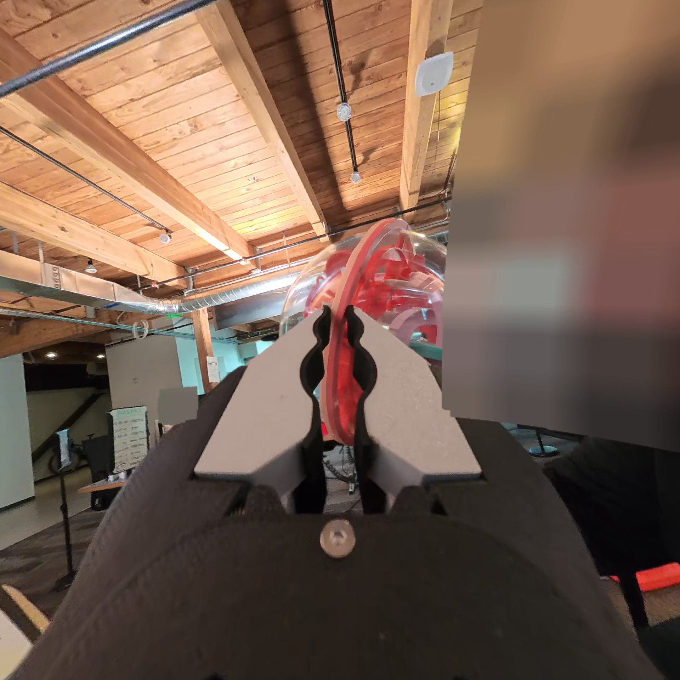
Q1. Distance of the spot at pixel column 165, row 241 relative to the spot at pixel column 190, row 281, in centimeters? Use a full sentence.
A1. The spot at pixel column 165, row 241 lies at a distance from the spot at pixel column 190, row 281 of about 125.2 cm.

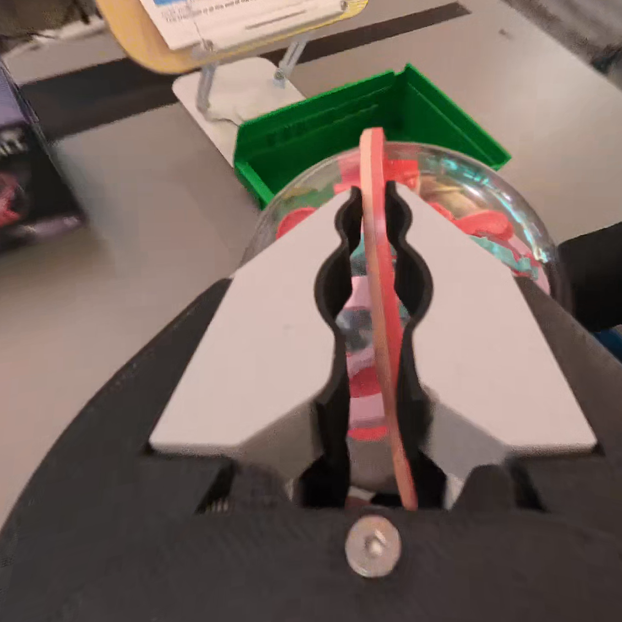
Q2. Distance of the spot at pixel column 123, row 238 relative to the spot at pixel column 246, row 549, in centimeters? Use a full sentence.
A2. The spot at pixel column 123, row 238 lies at a distance from the spot at pixel column 246, row 549 of about 55.3 cm.

